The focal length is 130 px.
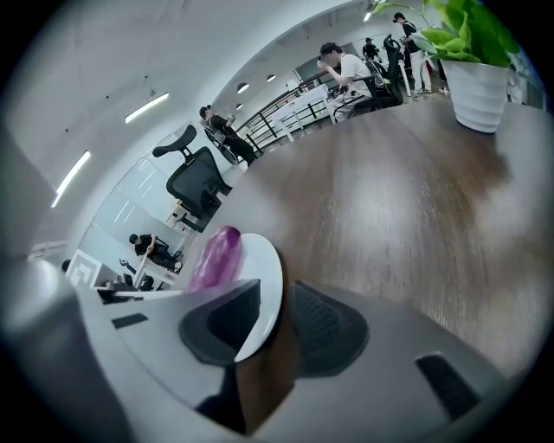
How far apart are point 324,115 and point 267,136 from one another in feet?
6.129

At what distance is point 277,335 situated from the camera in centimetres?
8.9

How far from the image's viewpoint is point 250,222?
0.221 metres

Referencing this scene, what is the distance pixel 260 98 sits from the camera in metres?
4.069

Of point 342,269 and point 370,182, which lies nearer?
point 342,269

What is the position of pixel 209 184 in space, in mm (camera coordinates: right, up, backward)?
(-589, 301, -1062)

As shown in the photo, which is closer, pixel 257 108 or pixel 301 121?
pixel 301 121

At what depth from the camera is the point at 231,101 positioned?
3876mm

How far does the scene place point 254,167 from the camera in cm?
42.3

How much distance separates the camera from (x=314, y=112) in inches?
98.81

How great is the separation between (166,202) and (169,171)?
2.972 ft

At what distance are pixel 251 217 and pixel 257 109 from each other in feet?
20.263

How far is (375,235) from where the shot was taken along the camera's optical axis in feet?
0.310

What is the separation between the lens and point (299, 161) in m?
0.255

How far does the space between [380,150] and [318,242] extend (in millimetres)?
160

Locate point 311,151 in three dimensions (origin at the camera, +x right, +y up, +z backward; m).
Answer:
(0.075, 0.142, -0.254)
